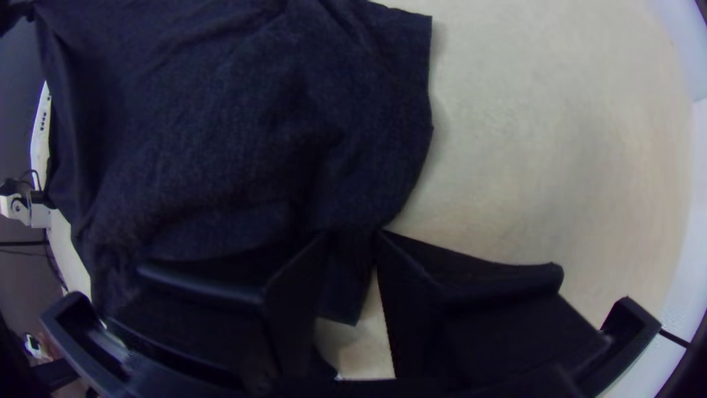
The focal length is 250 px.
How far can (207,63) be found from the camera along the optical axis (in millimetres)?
128

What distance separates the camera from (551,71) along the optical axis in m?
0.106

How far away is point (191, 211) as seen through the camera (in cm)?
11.8

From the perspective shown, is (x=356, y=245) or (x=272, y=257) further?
(x=356, y=245)

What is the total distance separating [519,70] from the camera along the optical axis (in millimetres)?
110

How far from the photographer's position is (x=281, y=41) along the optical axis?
0.394 ft

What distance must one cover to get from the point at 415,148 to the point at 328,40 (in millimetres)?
70

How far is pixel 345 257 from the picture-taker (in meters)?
0.109

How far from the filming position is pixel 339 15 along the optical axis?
11.7 centimetres

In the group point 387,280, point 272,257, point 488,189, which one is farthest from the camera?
point 488,189

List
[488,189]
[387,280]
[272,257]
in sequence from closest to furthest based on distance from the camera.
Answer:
[272,257], [387,280], [488,189]

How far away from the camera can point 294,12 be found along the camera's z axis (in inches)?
4.75

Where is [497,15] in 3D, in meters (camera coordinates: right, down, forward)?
(0.086, -0.092, 0.113)

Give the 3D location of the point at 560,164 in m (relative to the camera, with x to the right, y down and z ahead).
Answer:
(0.110, -0.002, 0.103)

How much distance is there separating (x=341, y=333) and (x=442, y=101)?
0.129 m

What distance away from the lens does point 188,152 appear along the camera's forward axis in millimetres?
118

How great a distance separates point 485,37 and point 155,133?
0.696 feet

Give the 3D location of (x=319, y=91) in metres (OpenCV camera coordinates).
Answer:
(-0.017, -0.037, 0.117)

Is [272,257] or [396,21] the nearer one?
[272,257]

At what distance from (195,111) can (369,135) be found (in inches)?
3.98

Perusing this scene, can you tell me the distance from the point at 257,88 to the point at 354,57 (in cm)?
5.1

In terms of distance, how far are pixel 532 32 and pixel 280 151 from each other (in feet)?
0.530
